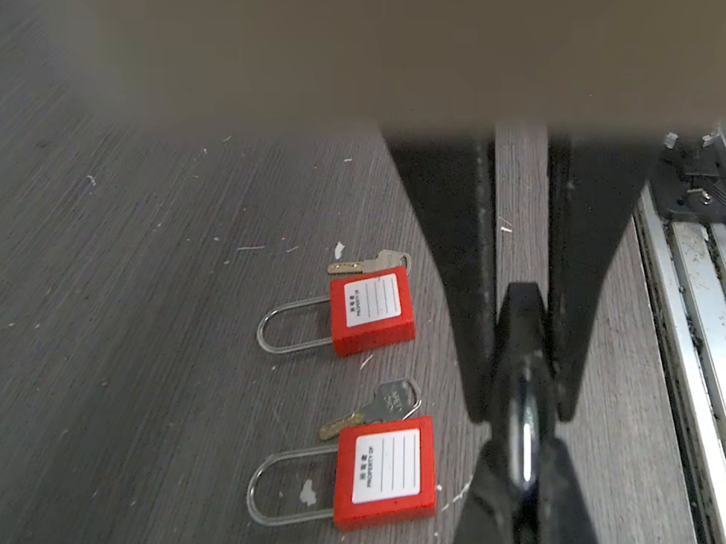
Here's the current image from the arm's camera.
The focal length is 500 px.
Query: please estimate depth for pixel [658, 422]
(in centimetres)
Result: 26.1 centimetres
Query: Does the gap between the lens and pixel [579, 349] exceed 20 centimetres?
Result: no
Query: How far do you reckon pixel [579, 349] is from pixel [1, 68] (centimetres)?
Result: 57.8 centimetres
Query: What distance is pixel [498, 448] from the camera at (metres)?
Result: 0.088 metres
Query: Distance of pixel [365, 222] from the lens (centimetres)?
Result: 37.0 centimetres
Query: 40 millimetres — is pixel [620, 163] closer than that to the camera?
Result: no
